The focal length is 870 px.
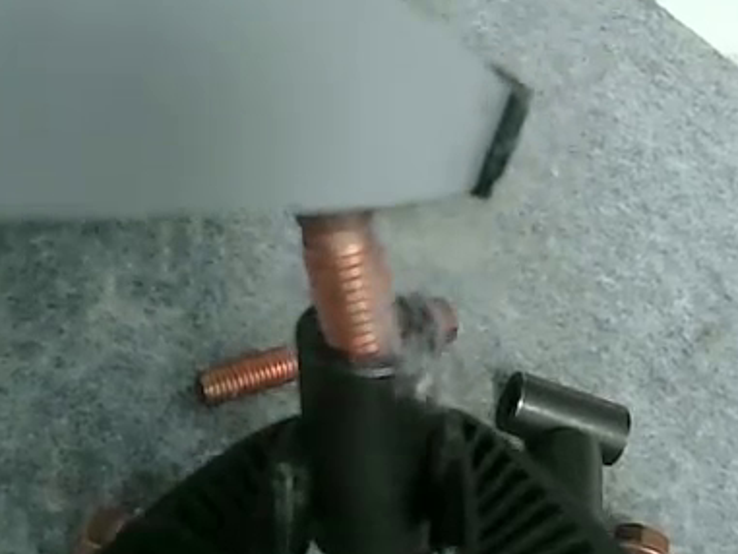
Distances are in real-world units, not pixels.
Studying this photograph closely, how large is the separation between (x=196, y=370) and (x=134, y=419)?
2.1cm

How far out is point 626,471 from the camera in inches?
9.83

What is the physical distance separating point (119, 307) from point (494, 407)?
4.20 inches

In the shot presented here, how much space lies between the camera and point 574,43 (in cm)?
40.7

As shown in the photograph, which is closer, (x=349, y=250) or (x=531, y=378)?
(x=349, y=250)

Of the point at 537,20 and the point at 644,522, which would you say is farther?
the point at 537,20

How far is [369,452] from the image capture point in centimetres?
11.3

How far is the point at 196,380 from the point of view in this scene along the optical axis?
22.4cm

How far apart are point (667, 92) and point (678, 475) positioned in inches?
8.48

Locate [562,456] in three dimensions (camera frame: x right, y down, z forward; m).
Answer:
(0.051, 0.047, 0.229)

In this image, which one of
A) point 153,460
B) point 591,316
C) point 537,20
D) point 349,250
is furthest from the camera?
point 537,20

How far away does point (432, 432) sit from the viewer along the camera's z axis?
120 mm

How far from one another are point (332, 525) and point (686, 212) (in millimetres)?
269

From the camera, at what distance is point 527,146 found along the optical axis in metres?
0.340

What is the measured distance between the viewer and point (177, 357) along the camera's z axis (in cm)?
22.7

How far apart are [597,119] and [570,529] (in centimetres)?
29.8

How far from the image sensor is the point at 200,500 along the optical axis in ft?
0.346

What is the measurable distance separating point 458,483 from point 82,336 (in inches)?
5.42

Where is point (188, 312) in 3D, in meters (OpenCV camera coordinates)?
(-0.048, 0.010, 0.237)

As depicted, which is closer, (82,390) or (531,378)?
(82,390)

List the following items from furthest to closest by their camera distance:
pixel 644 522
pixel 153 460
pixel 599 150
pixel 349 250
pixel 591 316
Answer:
1. pixel 599 150
2. pixel 591 316
3. pixel 644 522
4. pixel 153 460
5. pixel 349 250

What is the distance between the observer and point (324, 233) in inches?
3.84

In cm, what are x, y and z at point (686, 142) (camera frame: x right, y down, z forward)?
(14.1, -6.0, 38.1)
